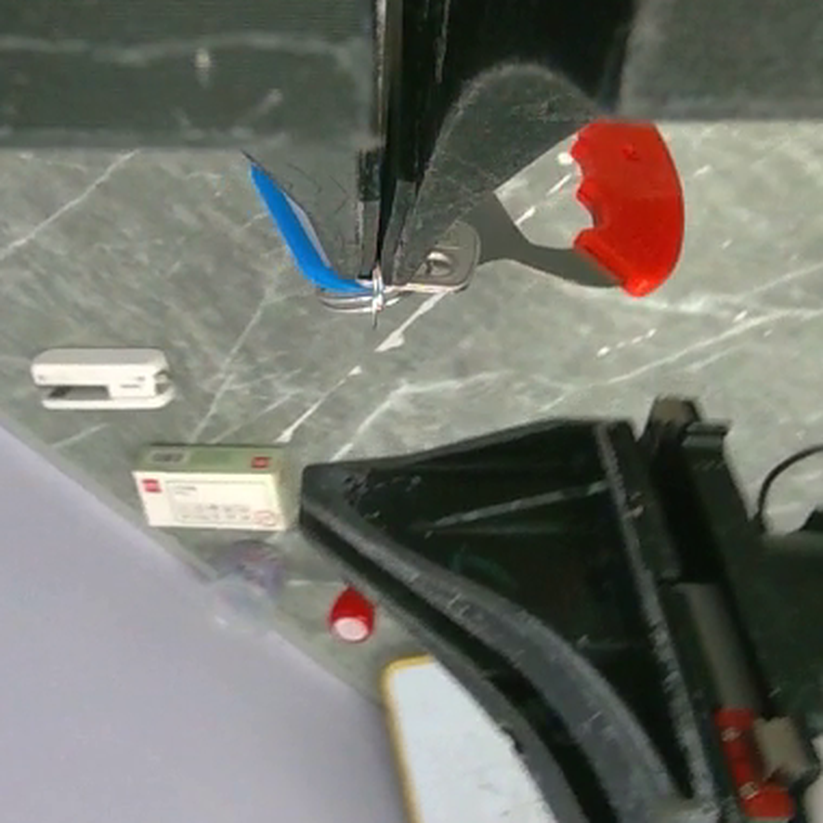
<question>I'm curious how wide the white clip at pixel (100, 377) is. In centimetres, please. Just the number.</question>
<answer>4.4</answer>
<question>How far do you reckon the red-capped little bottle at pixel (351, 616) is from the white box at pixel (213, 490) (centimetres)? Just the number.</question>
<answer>13.6</answer>
